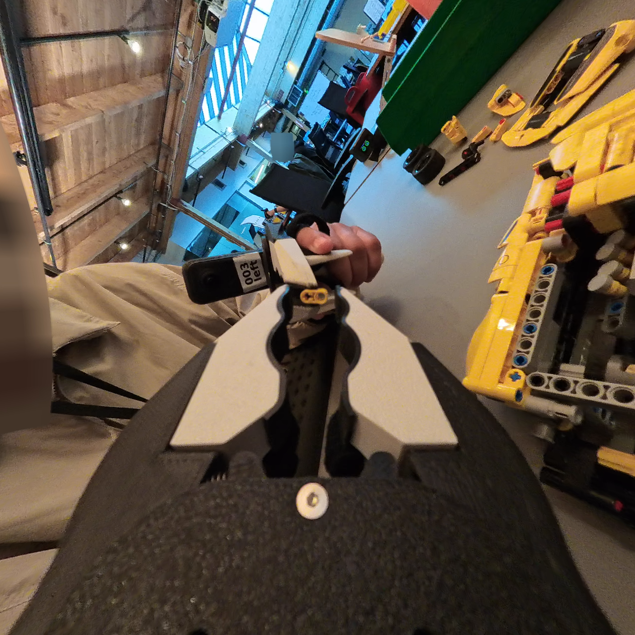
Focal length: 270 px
The distance between the lens and point 470,98 is 41cm.
The distance between the lens and point 132,138 is 435cm.
The distance between the lens and point 241,5 is 374cm.
The distance between the lens and point 122,554 is 4cm.
The distance between the lens and point 454,163 is 36cm.
The distance between the lens and point 198,44 is 395cm.
Point 335,505 sits 5cm from the camera.
Going straight from point 470,98 to point 122,554 covers 60cm.
